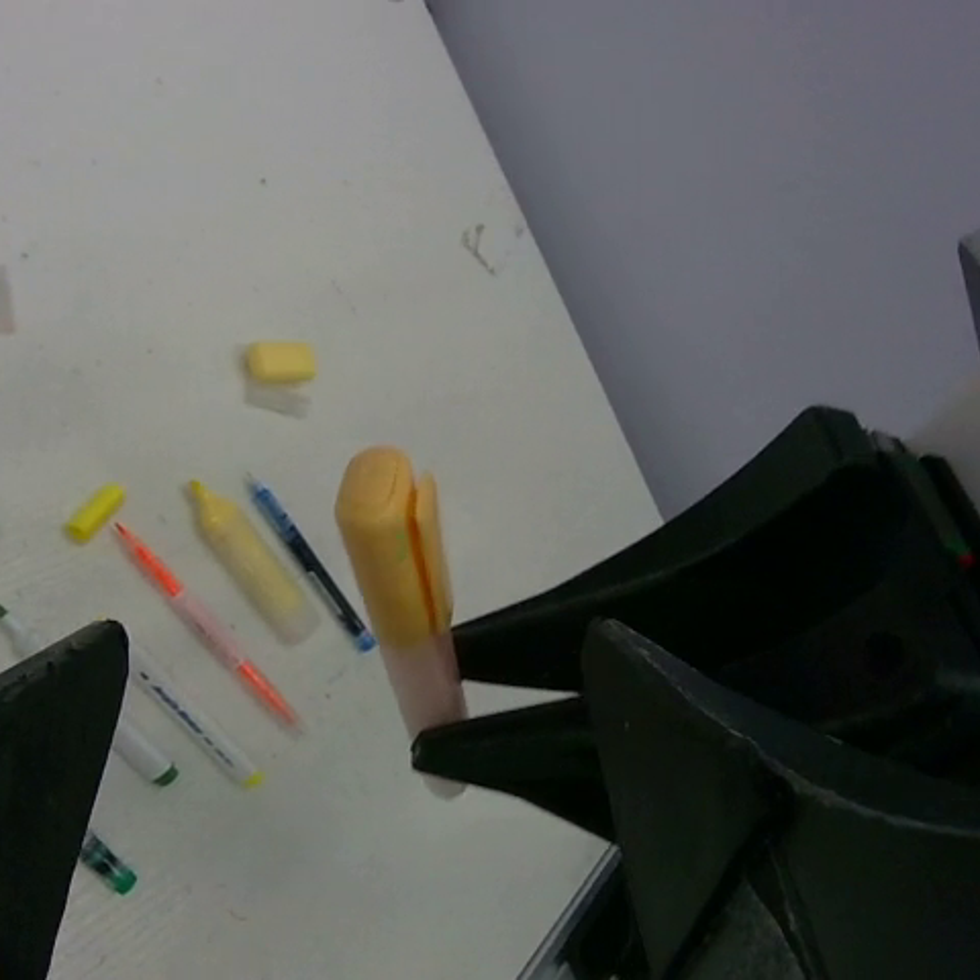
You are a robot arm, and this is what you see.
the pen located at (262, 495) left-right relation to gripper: Left.
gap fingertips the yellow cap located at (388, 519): 0.8 in.
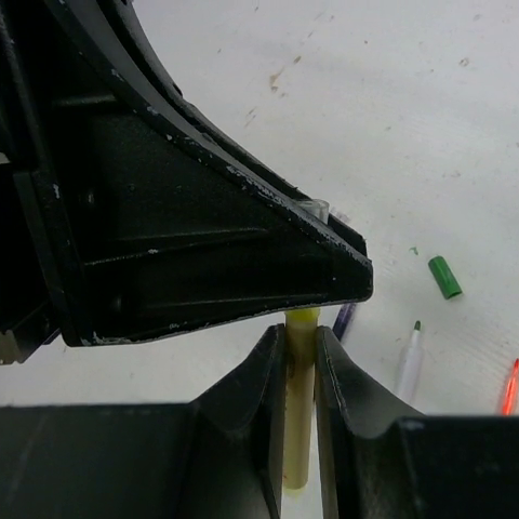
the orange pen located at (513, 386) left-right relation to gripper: Right.
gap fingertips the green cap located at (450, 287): 7.2 in.
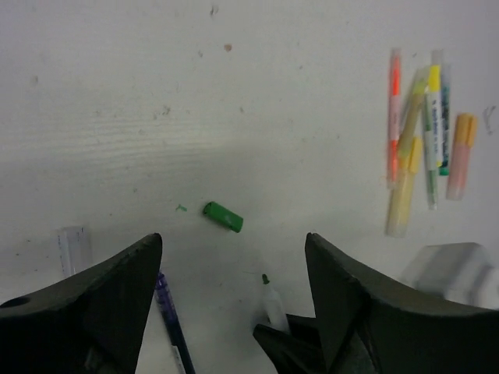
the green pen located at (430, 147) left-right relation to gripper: Right.
